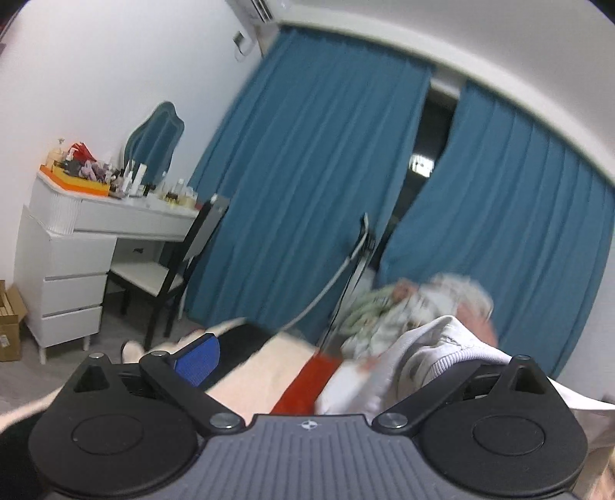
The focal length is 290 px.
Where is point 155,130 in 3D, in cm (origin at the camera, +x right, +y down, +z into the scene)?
(-85.3, -75.8, 129.0)

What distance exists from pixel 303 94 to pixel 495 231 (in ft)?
5.148

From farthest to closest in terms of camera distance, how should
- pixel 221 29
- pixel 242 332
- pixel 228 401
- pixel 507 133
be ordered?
pixel 507 133 > pixel 221 29 > pixel 242 332 > pixel 228 401

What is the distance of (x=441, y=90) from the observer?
158.7 cm

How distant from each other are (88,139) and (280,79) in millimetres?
1381

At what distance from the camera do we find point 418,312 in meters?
1.277

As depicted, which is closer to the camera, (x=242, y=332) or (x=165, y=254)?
(x=242, y=332)

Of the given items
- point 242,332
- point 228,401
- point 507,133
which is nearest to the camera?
point 228,401

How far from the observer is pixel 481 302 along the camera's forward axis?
130.8 centimetres

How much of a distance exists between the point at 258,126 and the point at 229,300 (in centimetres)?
120.2

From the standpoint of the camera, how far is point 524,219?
58.37 inches

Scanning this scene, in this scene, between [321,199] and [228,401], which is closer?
[228,401]

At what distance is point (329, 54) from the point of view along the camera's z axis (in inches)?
65.69

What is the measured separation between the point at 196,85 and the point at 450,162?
1.660m

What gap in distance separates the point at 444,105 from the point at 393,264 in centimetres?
122.7

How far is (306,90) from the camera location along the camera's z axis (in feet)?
5.616

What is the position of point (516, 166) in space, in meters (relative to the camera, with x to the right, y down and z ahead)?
(1.385, -0.678, 1.464)

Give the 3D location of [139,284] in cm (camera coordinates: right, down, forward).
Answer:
(-81.1, 7.7, 119.4)

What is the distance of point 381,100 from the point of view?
1627 millimetres

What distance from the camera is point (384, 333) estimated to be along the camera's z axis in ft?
4.382

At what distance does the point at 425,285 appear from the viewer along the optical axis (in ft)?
4.836

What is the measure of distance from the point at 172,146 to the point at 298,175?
82.0 cm

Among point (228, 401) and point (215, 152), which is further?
point (215, 152)
